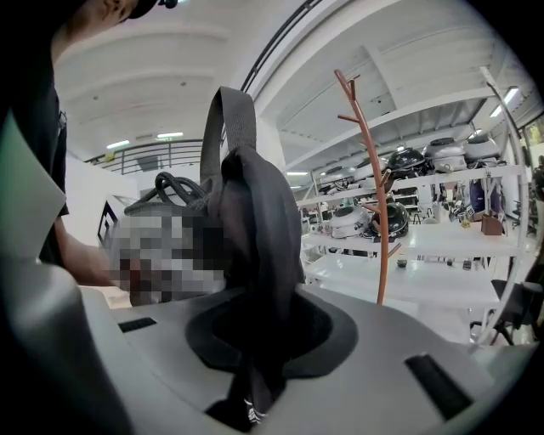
lens-to-spot at <238, 208> distance (m) = 0.1
lens-to-spot at <260, 128> distance (m) = 1.5
depth at the spot at <165, 155> (m) = 2.9
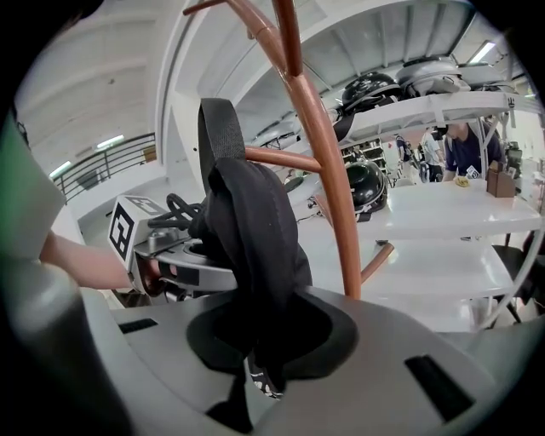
lens-to-spot at <375, 276> distance (m) = 0.7
lens-to-spot at <172, 151> distance (m) = 2.0
depth at the spot at <169, 119> (m) = 1.2
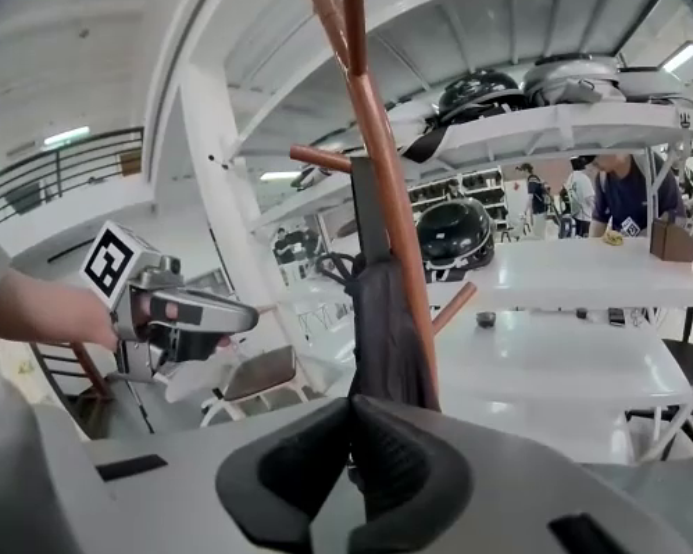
lens-to-spot at <503, 163> distance (m) = 0.8
lens-to-spot at <313, 285> distance (m) = 1.2
depth at the spot at <299, 124> (m) = 1.0
